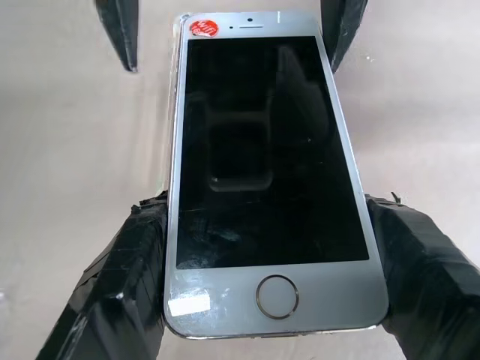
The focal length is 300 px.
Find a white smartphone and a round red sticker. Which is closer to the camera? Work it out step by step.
White smartphone: at (272, 255), depth ≈ 7.8 cm
Round red sticker: at (204, 28), depth ≈ 12.2 cm
Compare the depths: 7.8 < 12.2
Closer to the camera: white smartphone
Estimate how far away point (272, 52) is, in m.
0.115
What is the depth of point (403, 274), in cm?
6.8
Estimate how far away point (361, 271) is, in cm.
7.5
